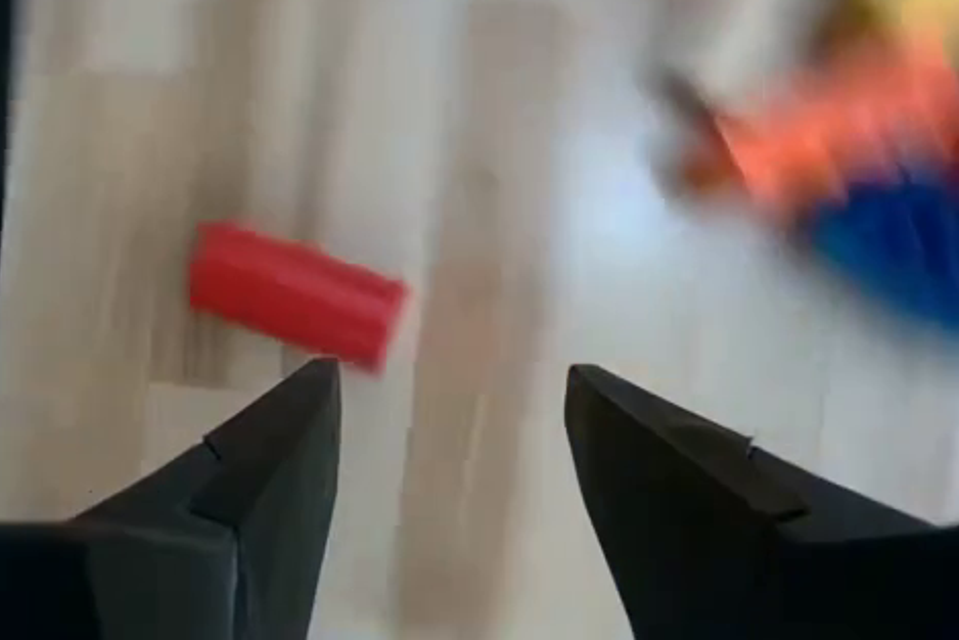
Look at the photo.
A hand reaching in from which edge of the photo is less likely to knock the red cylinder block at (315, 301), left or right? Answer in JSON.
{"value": "right"}
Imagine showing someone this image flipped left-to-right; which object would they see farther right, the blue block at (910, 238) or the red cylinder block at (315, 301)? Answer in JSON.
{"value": "the red cylinder block"}
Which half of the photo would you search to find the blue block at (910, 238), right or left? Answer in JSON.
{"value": "right"}
